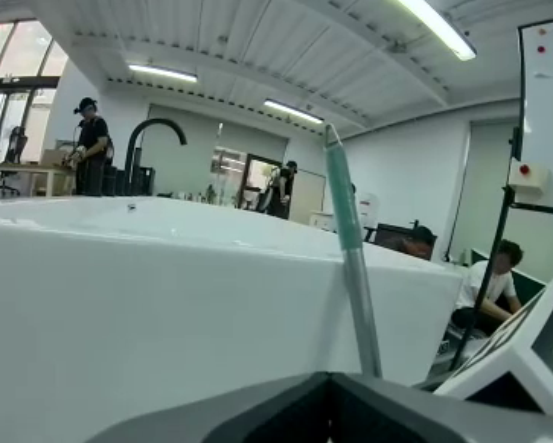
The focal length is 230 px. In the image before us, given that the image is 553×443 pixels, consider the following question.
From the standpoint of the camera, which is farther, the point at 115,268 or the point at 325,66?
the point at 325,66

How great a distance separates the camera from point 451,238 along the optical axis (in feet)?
8.545

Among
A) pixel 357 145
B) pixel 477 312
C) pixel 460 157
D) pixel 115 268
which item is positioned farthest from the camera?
pixel 357 145

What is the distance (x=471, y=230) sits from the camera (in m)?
2.368

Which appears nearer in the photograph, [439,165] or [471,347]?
[471,347]

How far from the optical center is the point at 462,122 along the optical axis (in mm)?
2646

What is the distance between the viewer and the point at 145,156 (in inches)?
188.58

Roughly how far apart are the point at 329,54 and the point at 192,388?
12.128 ft

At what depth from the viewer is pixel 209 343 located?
0.165 metres

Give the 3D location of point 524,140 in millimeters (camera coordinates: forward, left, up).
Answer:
(539, -862, 353)

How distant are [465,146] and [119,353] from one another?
12.625ft

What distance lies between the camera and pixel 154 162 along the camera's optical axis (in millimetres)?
4847

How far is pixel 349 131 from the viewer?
4798 mm

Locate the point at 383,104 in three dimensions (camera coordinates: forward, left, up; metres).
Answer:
(3.663, -1.762, 2.144)

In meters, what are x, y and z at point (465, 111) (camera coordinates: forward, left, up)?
(2.609, -2.629, 1.770)

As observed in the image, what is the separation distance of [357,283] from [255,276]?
82 mm

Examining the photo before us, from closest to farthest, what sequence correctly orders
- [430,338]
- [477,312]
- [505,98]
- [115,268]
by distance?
[115,268] → [430,338] → [477,312] → [505,98]

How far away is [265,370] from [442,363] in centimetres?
110.3

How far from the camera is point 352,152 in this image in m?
4.767

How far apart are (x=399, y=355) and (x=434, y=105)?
3968mm

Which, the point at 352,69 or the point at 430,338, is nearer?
the point at 430,338

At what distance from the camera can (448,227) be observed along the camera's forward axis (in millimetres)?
2645

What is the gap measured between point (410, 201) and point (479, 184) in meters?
1.097
